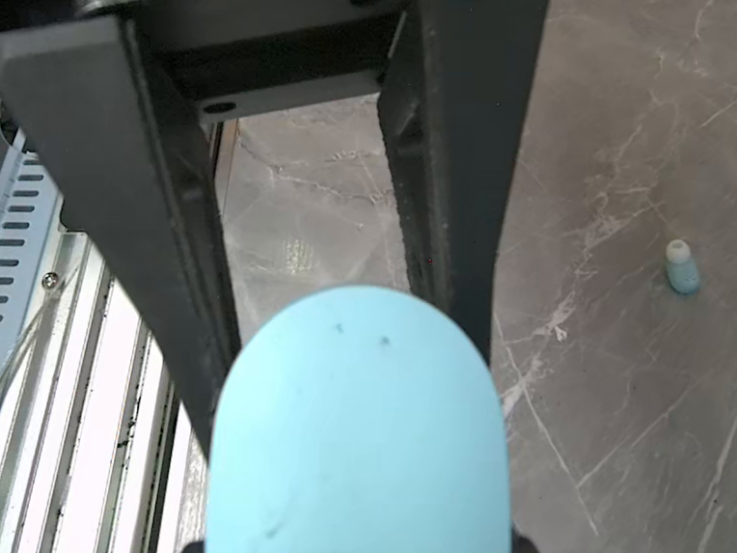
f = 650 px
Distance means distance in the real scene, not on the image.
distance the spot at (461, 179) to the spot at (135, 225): 51 millimeters
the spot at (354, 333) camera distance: 88 millimeters
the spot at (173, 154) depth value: 102 millimeters
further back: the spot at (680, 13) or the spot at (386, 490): The spot at (680, 13)
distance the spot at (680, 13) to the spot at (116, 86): 441 millimeters
